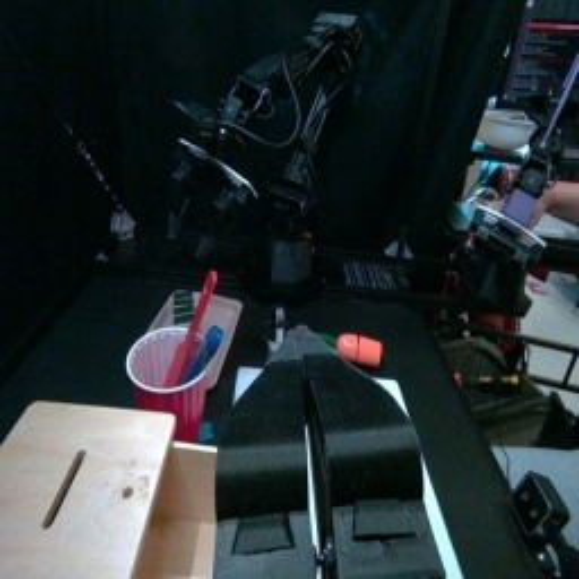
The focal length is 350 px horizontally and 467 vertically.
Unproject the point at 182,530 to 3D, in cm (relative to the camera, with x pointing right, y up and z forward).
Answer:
(-11.3, -18.5, 35.6)

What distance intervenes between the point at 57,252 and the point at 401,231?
80.9 cm

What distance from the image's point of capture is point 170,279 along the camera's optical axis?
0.746 meters

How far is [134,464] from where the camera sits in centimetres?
29.3

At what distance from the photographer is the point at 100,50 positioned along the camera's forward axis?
0.768 meters

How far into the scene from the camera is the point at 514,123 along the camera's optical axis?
46.07 inches

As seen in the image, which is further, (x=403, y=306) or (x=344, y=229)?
(x=344, y=229)

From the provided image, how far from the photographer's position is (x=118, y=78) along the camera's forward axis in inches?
32.07

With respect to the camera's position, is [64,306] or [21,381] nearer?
[21,381]

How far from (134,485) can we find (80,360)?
0.341 metres

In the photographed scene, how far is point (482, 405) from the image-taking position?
2.910 feet

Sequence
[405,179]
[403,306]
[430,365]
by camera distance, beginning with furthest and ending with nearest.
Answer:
[405,179]
[403,306]
[430,365]

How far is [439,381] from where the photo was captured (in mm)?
594

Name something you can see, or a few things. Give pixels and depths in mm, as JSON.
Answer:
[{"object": "box", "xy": [80, 487], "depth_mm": 274}]

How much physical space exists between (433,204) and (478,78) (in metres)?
0.241

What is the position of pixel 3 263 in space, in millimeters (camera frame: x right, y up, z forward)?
(-462, 33, 554)

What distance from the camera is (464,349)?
3.533 feet

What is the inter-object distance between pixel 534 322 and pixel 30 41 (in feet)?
8.875
